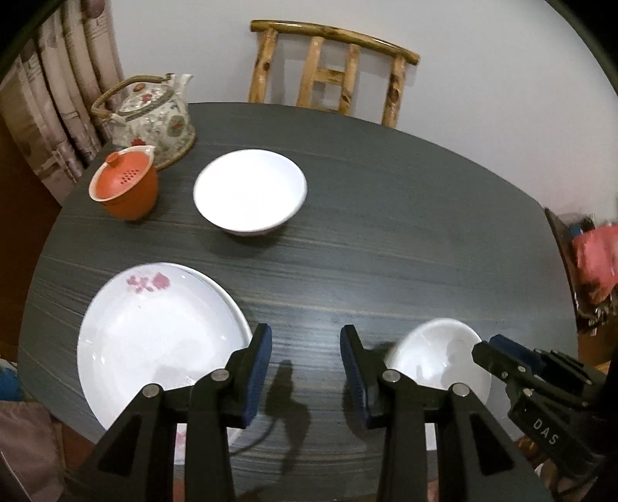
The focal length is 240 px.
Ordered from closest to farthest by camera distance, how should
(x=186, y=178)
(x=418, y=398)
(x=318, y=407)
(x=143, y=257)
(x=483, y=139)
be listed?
(x=418, y=398) < (x=318, y=407) < (x=143, y=257) < (x=186, y=178) < (x=483, y=139)

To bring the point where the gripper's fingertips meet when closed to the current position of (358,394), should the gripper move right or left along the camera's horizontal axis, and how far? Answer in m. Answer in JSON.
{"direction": "right", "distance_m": 0.020}

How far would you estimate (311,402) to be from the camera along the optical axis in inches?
7.68

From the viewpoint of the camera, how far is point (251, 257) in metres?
0.25

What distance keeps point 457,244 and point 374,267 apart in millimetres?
156

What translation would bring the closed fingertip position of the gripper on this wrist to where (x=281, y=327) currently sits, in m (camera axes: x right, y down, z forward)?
(-0.022, 0.023, 0.092)

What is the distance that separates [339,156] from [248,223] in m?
0.21

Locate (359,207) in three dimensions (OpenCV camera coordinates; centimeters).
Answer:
(7.1, -7.7, 29.8)

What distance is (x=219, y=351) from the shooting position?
198mm

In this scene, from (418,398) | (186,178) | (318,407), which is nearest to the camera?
(418,398)

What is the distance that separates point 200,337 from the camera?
7.88 inches

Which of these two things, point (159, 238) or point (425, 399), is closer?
point (425, 399)

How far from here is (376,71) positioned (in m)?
0.44

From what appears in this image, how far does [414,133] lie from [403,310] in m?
0.61

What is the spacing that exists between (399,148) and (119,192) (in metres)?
0.44

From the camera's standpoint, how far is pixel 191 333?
198 millimetres

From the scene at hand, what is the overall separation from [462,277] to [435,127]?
1.748 ft

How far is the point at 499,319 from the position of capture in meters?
0.26

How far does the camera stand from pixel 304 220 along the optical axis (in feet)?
0.91

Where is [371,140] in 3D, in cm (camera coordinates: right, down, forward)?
(12.1, -22.9, 37.5)

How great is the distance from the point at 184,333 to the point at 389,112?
1.929ft

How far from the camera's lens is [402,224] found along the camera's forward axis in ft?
0.98

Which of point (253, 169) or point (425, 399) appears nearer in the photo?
point (425, 399)

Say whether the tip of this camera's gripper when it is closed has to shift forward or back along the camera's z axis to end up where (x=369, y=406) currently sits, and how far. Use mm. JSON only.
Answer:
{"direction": "back", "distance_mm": 63}

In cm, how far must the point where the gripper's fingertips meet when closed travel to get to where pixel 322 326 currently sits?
10.2

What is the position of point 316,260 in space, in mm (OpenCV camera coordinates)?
(12, -7, 257)
